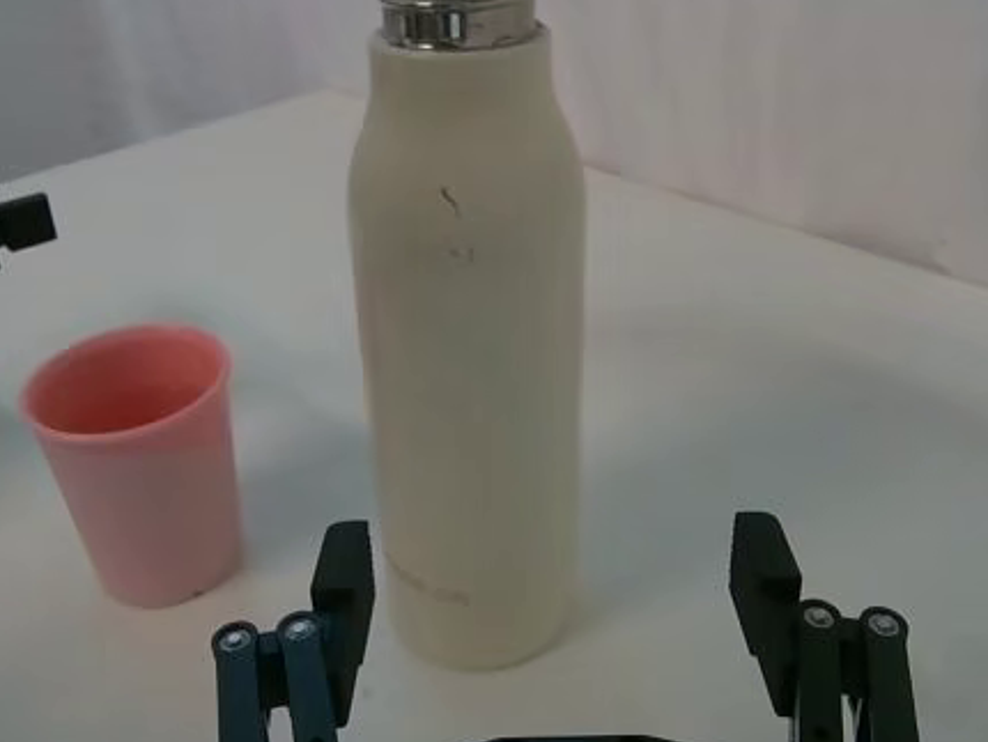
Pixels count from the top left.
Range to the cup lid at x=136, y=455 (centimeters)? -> 28.4
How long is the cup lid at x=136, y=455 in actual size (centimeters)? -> 10.0
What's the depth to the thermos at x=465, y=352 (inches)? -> 9.5
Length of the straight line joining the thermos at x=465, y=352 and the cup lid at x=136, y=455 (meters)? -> 0.121
